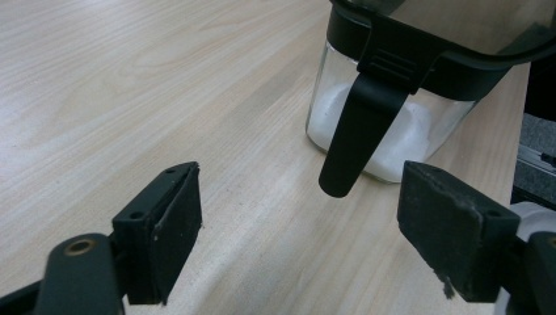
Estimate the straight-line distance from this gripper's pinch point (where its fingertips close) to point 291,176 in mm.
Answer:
51

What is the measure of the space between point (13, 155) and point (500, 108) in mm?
324

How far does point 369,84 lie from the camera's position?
3.99 inches

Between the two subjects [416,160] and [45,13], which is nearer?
[416,160]

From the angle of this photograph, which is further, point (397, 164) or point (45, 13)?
point (45, 13)

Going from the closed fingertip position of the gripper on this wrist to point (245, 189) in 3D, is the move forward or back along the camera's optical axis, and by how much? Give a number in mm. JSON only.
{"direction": "forward", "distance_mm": 42}

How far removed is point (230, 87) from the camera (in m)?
0.204

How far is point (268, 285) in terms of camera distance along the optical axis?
0.415 ft

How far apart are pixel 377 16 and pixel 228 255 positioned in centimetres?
11.4

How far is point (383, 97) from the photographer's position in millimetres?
100

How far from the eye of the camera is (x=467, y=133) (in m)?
0.199

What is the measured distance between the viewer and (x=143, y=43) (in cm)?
22.6

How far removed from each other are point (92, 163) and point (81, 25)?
0.152 m

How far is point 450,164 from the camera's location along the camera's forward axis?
180 millimetres

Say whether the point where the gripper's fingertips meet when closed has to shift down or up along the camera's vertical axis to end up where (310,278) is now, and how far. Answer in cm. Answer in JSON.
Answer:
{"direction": "down", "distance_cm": 4.9}

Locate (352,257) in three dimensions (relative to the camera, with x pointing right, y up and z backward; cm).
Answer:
(3.7, -4.9, -13.8)

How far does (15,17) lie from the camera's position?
231 millimetres

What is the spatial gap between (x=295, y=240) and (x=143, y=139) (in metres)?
0.106

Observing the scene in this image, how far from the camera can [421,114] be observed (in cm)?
12.2

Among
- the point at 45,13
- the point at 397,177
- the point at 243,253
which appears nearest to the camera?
the point at 243,253

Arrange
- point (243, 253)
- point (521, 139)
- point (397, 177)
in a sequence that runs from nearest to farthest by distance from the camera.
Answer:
point (243, 253)
point (397, 177)
point (521, 139)

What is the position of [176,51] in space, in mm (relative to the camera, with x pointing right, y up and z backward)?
(-79, 83, -224)

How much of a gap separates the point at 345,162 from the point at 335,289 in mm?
59

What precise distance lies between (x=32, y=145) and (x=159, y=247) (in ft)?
0.466

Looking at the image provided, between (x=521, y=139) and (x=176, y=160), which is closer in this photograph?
(x=176, y=160)

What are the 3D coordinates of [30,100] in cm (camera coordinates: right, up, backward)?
(-15.4, 3.5, -17.6)

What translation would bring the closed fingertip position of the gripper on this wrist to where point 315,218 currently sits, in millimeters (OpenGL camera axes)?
(10, -26, -36)
